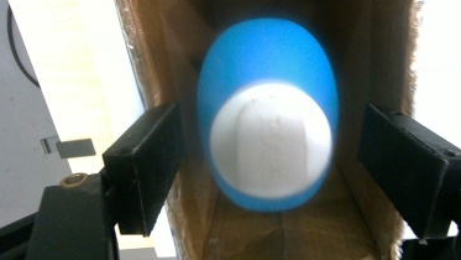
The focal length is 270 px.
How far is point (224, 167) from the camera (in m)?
0.071
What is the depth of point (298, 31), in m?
0.096
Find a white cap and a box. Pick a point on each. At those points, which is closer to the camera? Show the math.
White cap: pixel (271, 134), depth ≈ 6.5 cm
Box: pixel (182, 0), depth ≈ 15.0 cm
Comparison: 6.5 < 15.0
Answer: white cap
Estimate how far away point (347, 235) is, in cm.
13.5
